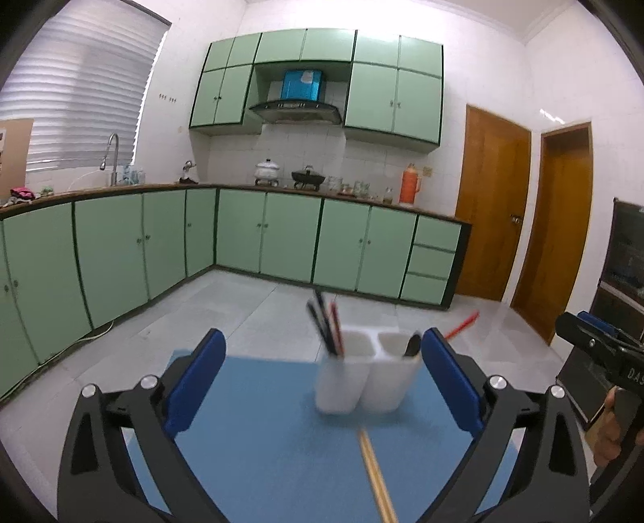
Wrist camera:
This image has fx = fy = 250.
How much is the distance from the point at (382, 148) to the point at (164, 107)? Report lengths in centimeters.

roughly 208.3 cm

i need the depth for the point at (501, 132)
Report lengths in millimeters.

roughly 1841 mm

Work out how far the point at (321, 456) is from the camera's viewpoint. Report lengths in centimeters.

roughly 25.2 cm

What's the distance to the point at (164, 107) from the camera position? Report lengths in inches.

roughly 59.3 in

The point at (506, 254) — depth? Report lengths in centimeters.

roughly 219.7 cm

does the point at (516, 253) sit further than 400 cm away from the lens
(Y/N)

N

